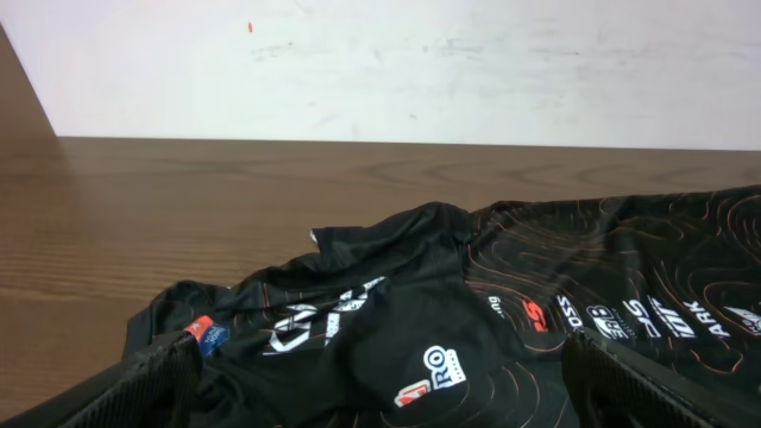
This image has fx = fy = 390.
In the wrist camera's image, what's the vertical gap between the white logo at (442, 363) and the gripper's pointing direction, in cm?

down: 14.6

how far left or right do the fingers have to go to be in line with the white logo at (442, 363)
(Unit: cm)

right: 4.4

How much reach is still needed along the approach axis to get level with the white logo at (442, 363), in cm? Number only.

13.1

